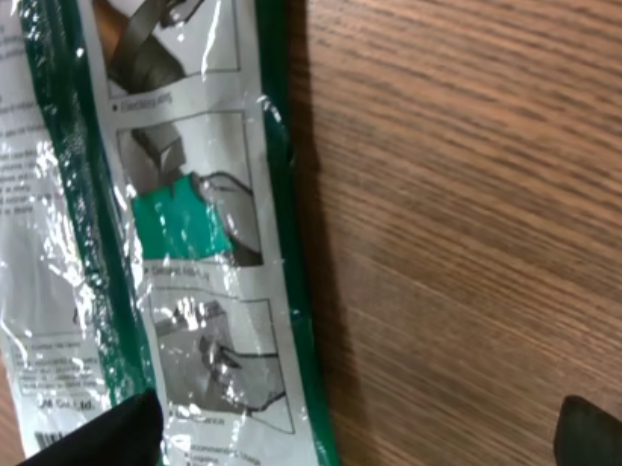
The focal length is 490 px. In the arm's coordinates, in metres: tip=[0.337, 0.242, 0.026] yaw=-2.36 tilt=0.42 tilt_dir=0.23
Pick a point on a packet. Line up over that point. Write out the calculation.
Packet: pixel (109, 68)
Spot straight below the gripper: (409, 343)
Offset right in the image ≈ -0.083 m
Offset up in the image ≈ 0.071 m
Image right, in the arm's axes = (cos(yaw), sin(yaw)) = (cos(-2.36), sin(-2.36)) = (-0.710, -0.704)
Image up, in the arm's axes = (-sin(yaw), cos(yaw)) = (0.704, -0.710)
Move = offset right · image right + offset up · image up = -0.083 · (-0.710, -0.704) + 0.071 · (0.704, -0.710) = (0.109, 0.008) m
Goal = tip + move = (0.337, 0.242) + (0.109, 0.008) = (0.446, 0.250) m
Length of the move = √(0.109² + 0.008²) = 0.109 m
Lined up before the move (within 0.02 m)? 0.109 ≥ 0.02, so no
